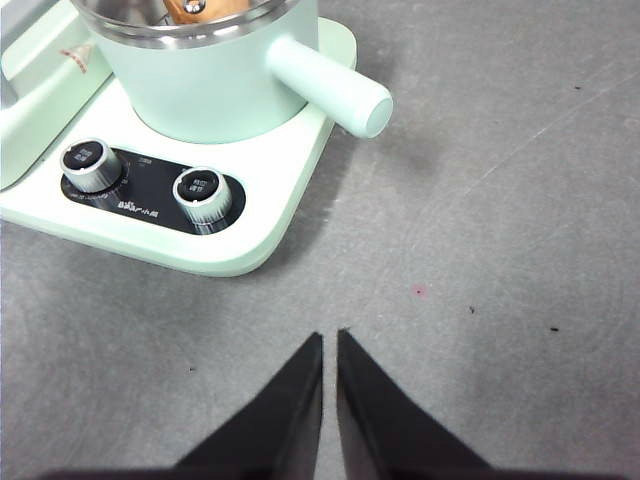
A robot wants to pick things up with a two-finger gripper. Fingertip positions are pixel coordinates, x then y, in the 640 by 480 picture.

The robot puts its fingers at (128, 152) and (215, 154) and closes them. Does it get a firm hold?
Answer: No

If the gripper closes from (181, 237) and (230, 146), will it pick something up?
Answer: No

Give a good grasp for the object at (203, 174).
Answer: [[165, 217], [244, 185]]

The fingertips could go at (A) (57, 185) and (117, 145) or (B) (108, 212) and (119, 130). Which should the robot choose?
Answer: A

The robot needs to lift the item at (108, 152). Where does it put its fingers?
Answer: [[49, 163], [141, 180]]

